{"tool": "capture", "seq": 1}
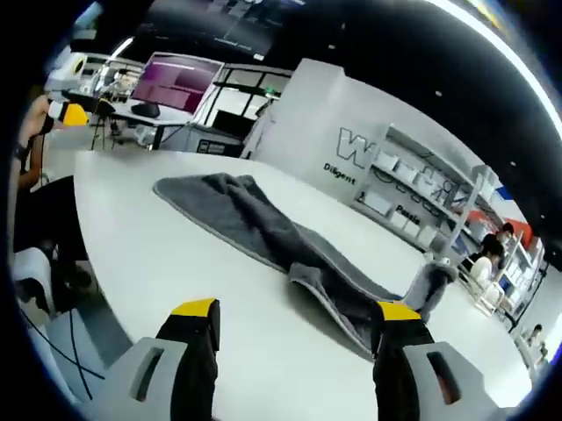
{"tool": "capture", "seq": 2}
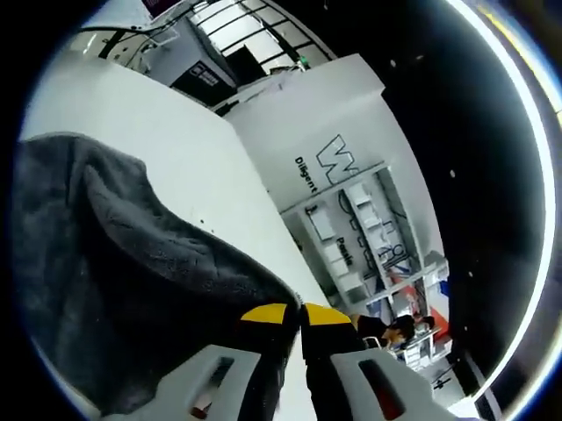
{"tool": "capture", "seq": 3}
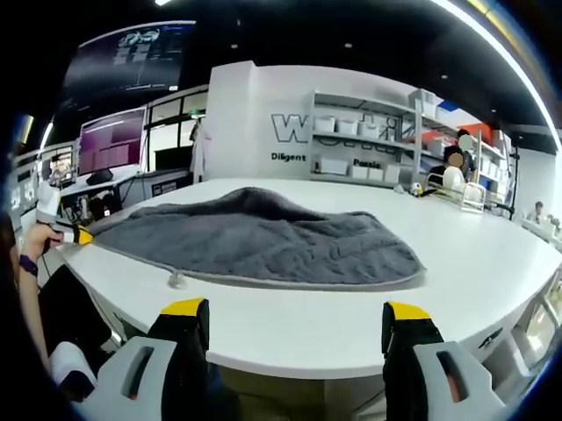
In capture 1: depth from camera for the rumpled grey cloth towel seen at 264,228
Its depth is about 0.31 metres.
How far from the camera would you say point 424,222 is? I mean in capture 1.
Depth: 2.44 metres.
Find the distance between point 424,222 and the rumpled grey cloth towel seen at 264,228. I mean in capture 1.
3.05 metres or so.
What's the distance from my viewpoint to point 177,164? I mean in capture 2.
It's roughly 0.35 metres from the lens.
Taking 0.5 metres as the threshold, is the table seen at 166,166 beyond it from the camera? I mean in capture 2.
no
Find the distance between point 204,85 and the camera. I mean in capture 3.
Approximately 2.80 metres.
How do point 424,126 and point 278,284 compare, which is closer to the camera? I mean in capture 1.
Going with point 278,284.
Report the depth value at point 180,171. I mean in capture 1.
Looks like 0.43 metres.
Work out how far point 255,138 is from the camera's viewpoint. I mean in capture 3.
I'd estimate 2.75 metres.
